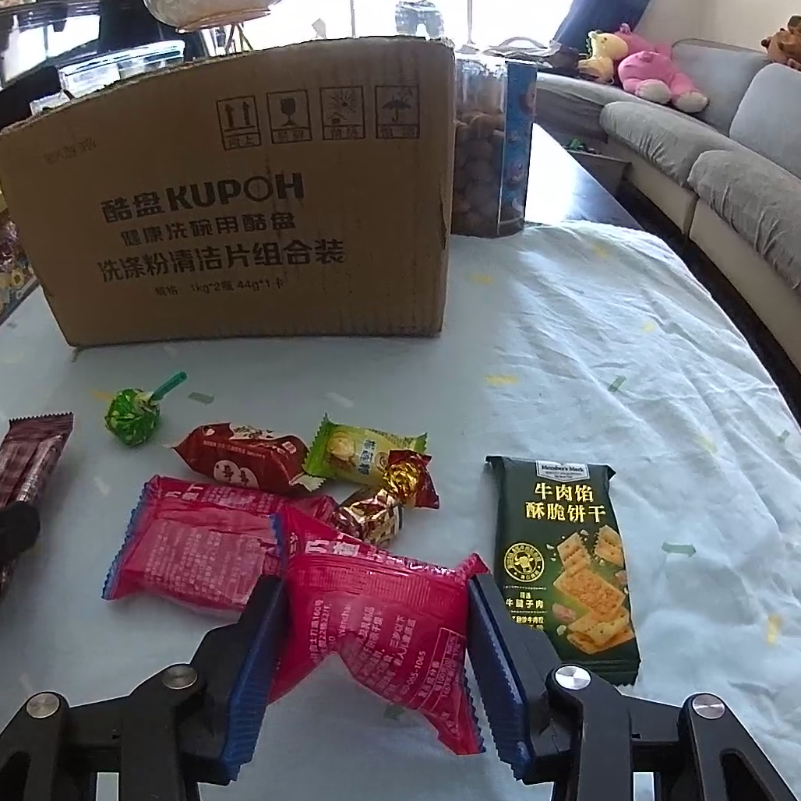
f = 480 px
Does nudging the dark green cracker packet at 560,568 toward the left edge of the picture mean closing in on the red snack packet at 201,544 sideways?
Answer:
yes
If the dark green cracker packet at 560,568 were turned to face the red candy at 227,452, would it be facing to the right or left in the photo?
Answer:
left
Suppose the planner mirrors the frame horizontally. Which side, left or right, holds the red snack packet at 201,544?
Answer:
right
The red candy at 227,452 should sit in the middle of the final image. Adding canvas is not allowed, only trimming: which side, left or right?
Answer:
right
